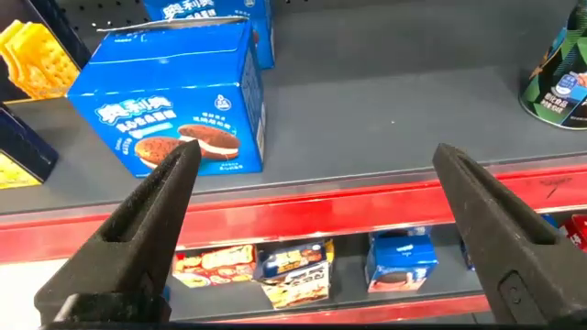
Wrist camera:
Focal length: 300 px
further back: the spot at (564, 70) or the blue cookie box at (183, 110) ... the spot at (564, 70)
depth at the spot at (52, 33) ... 28.4 centimeters
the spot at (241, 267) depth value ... 53.0 centimeters
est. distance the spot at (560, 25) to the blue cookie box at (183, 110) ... 40.9 centimeters
